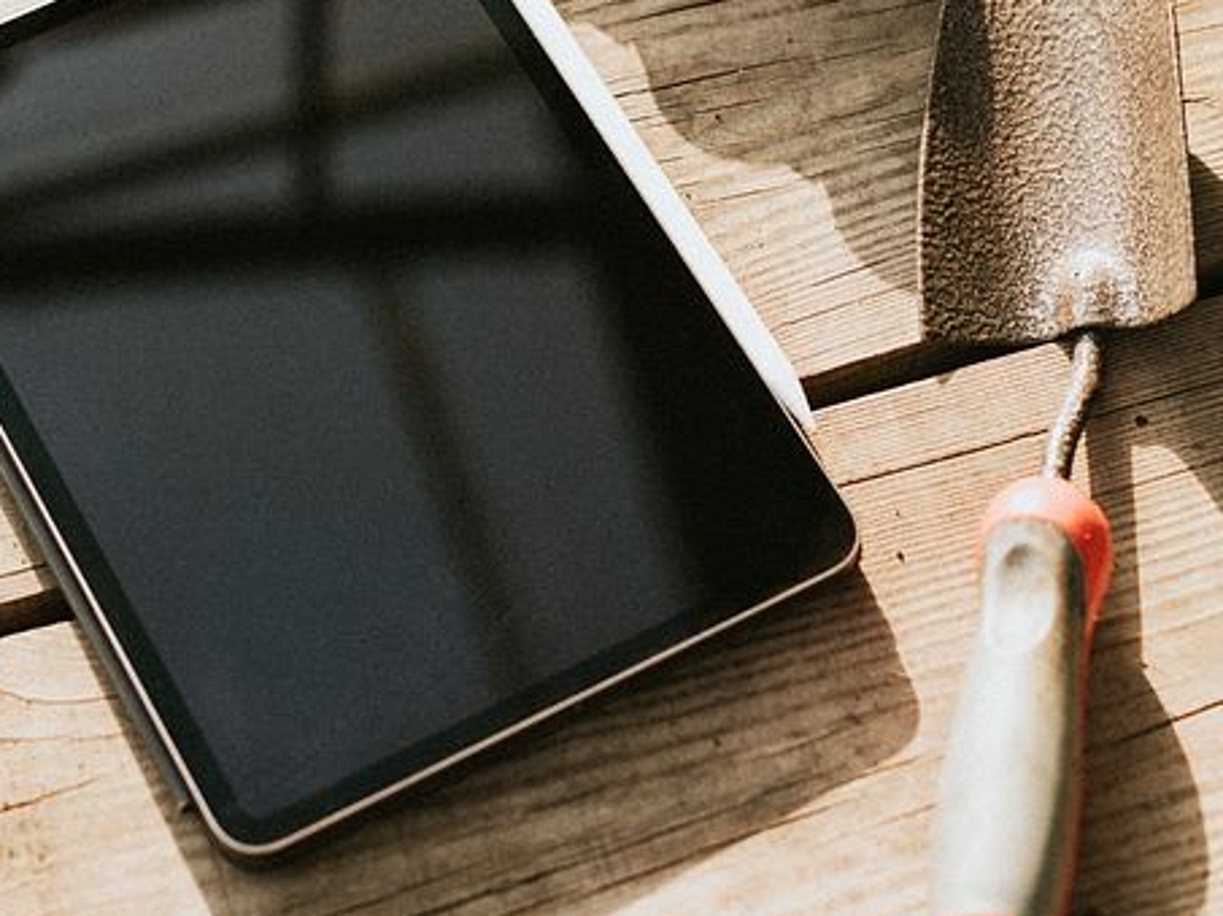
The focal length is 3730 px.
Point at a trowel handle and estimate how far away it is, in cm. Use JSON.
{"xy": [1016, 779], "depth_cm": 89.4}
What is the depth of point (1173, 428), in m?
0.991
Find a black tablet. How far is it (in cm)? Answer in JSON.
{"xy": [336, 347], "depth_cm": 97.0}
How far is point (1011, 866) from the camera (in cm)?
88.3
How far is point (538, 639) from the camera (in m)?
0.938
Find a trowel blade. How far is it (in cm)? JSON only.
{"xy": [1056, 101], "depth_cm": 99.5}
